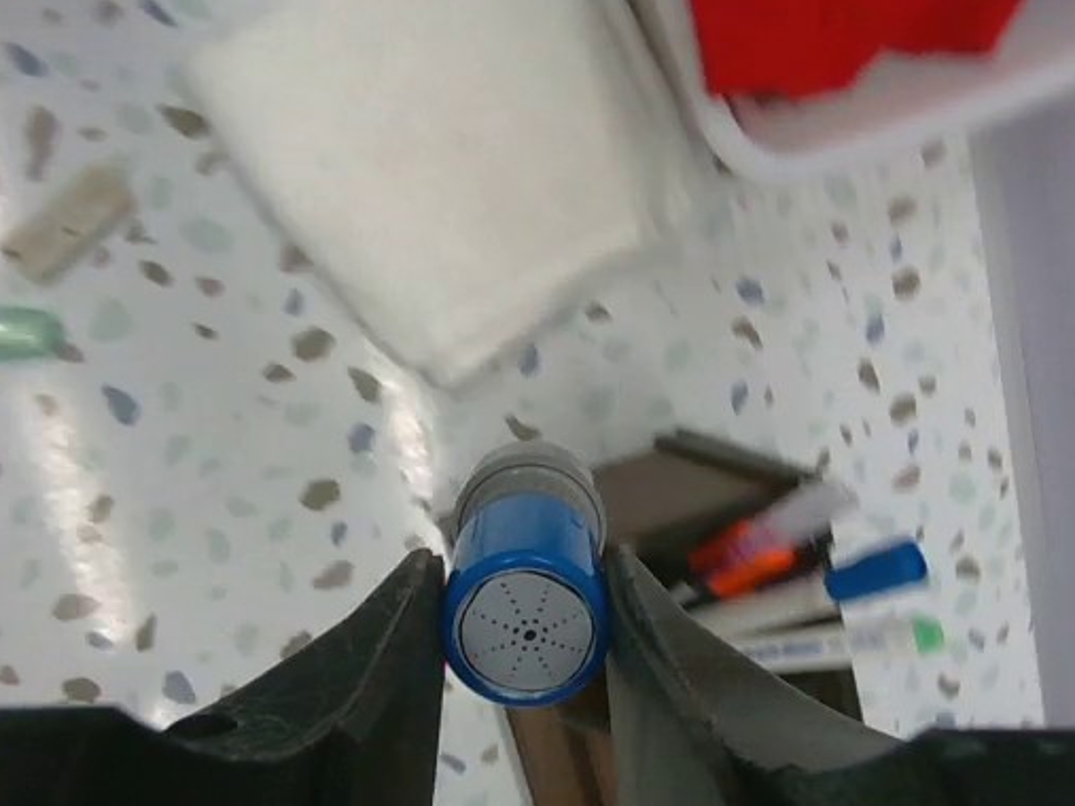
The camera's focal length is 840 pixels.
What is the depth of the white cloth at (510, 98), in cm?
37.5
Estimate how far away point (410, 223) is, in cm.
36.3
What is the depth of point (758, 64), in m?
0.30
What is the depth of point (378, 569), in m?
0.41
